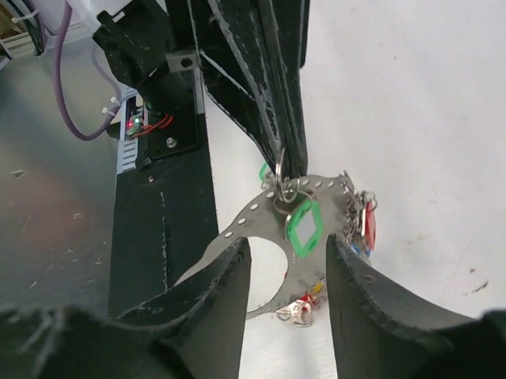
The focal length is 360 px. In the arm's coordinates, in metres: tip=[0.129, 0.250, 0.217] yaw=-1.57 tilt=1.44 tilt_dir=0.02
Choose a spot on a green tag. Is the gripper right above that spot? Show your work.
Green tag: at (306, 230)
Where the gripper would land: (303, 281)
Error right in the image: about 0.005 m
Error up in the image: about 0.018 m
Image right, in the arm's axes = (cos(yaw), sin(yaw)) = (cos(-1.57), sin(-1.57)) = (0.001, -1.000)
Image up, in the arm's axes = (-sin(yaw), cos(yaw)) = (1.000, 0.001)
Move = error right * image right + error up * image up = 0.005 * (0.001, -1.000) + 0.018 * (1.000, 0.001) = (0.018, -0.005) m
New position = tip + move = (0.129, 0.250) + (0.018, -0.005) = (0.147, 0.245) m
Distance to move = sqrt(0.018^2 + (-0.005)^2) = 0.019 m
Lined up (within 0.02 m)? 0.019 < 0.02, so yes
